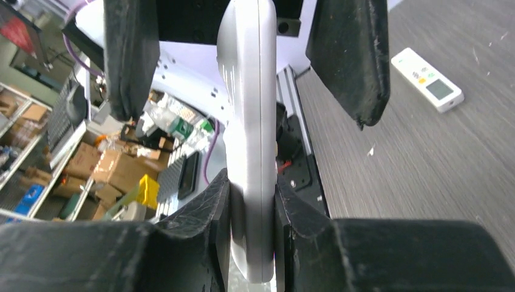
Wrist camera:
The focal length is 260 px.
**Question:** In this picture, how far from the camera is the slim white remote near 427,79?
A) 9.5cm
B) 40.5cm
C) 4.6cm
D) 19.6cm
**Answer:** B

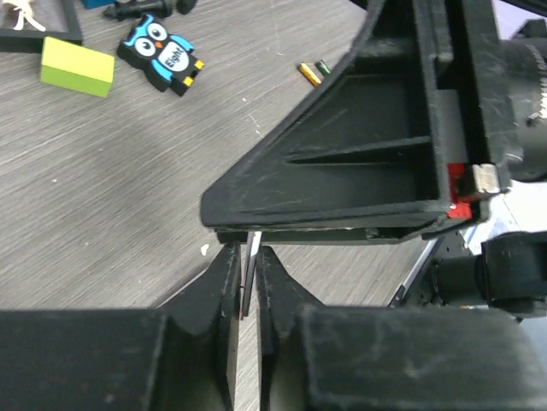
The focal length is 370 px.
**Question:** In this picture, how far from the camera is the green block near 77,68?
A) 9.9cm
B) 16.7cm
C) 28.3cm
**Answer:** C

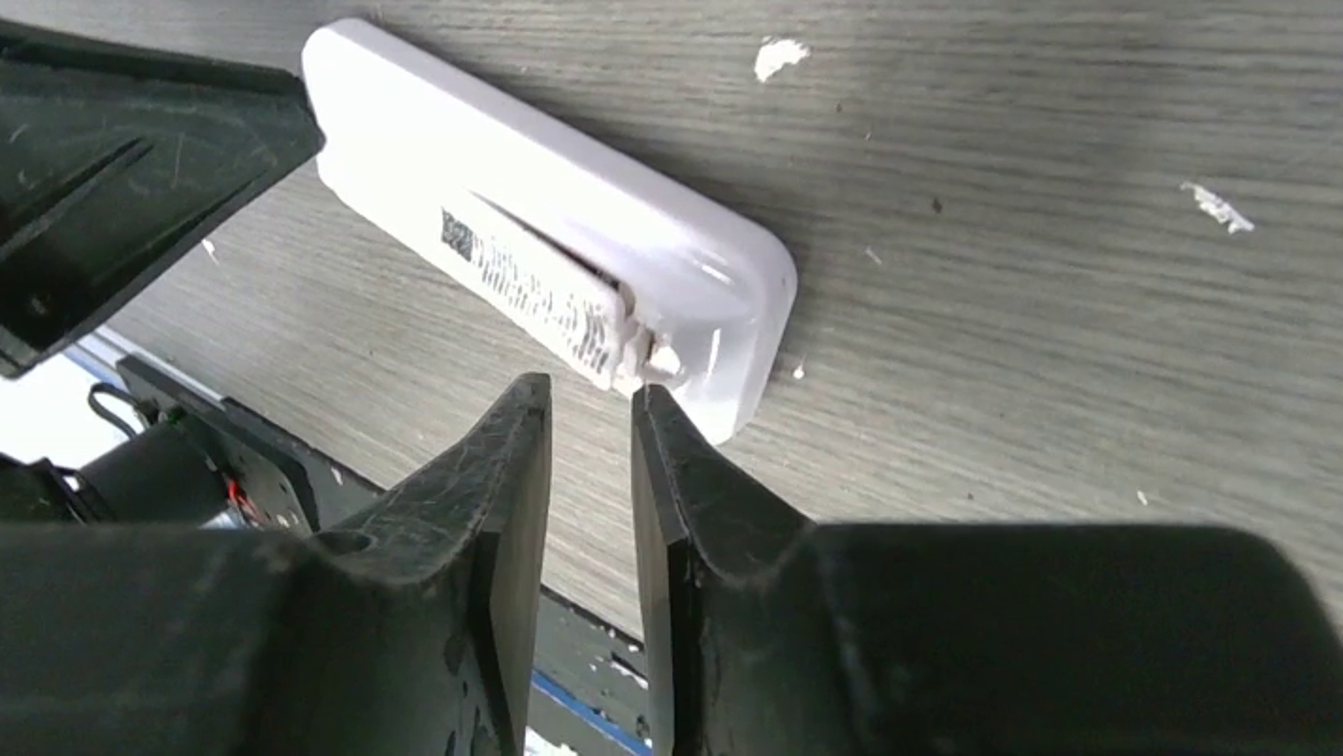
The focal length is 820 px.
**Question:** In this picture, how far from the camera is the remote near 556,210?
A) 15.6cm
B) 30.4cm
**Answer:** A

